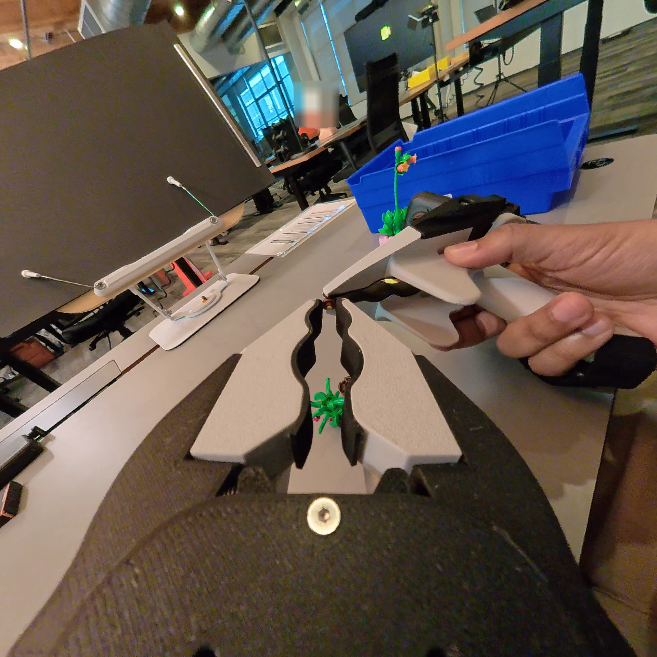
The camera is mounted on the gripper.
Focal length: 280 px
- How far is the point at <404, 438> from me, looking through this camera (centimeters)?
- About 6.8 cm from the camera.
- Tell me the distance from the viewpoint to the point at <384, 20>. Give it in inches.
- It's about 182.1 in away.
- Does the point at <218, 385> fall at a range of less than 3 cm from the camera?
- no
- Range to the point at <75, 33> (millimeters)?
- It's roughly 3957 mm from the lens.
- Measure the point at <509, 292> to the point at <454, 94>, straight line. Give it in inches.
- approx 233.3 in
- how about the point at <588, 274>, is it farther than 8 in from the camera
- no
